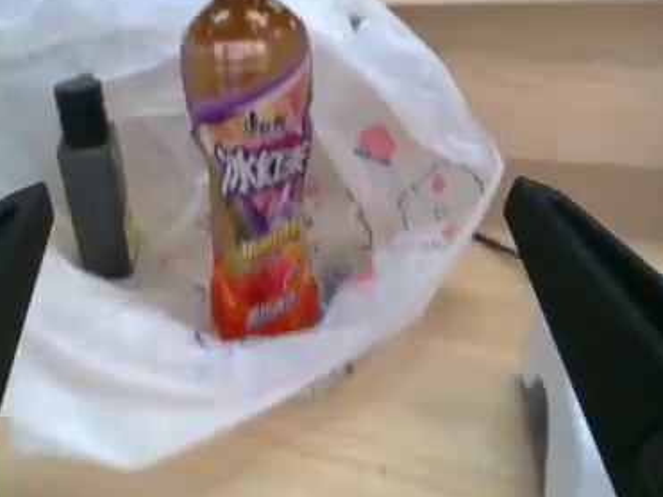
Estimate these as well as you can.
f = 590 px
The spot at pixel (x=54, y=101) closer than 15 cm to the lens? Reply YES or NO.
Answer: NO
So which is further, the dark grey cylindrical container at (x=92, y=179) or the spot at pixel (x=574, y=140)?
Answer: The spot at pixel (x=574, y=140) is more distant.
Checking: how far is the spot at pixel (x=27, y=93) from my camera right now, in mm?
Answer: The camera is 297 mm from the spot at pixel (x=27, y=93).
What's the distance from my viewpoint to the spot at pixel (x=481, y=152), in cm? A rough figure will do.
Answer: That's 34 cm.
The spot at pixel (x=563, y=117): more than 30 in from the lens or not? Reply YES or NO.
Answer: NO
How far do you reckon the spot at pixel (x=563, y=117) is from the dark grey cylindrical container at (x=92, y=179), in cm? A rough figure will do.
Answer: That's roughly 39 cm.
